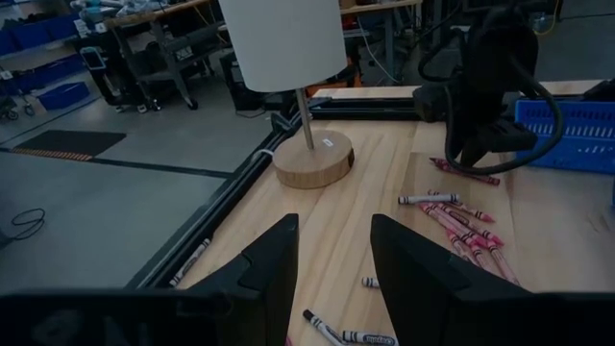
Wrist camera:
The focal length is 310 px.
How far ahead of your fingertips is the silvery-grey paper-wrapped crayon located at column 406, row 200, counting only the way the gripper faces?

301 mm.

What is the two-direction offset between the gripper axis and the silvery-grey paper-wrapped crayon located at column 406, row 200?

125 mm right and 125 mm down.

